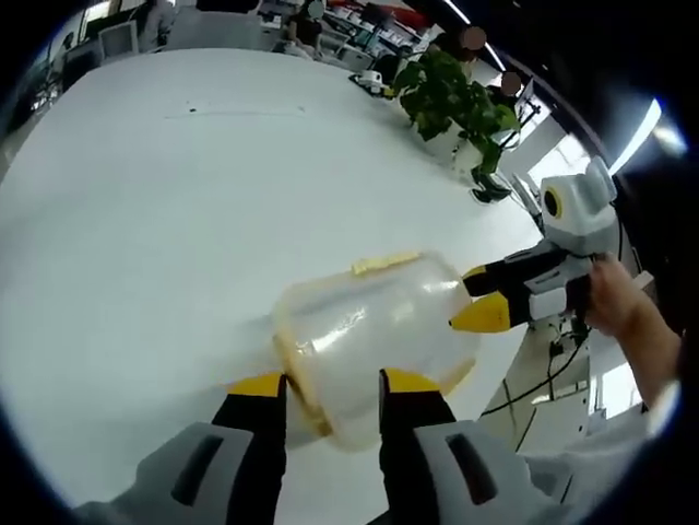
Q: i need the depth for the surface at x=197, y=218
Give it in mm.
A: I'd say 190mm.
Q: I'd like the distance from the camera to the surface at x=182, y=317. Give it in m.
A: Looks like 0.148m.
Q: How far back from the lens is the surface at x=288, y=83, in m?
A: I'd estimate 0.422m.
